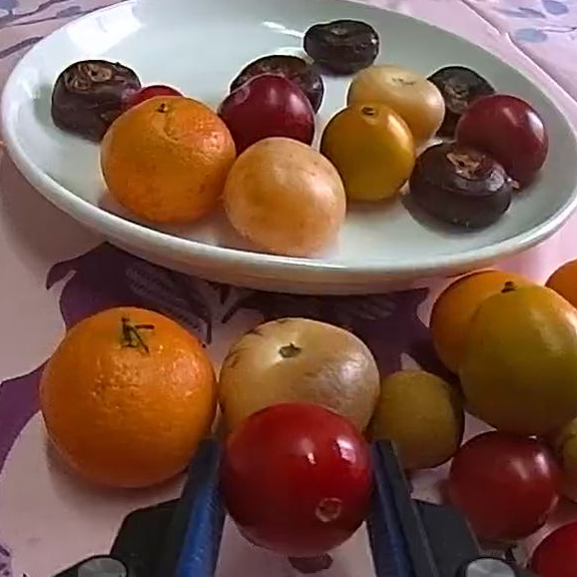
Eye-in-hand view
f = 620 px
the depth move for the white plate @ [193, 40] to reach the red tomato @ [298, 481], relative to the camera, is closer
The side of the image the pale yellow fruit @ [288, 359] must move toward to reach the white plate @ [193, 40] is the left.
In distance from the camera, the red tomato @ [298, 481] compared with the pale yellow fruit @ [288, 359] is closer.
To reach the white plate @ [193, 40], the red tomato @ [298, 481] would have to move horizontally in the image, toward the left.
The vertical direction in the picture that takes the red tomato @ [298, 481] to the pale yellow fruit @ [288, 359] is up.
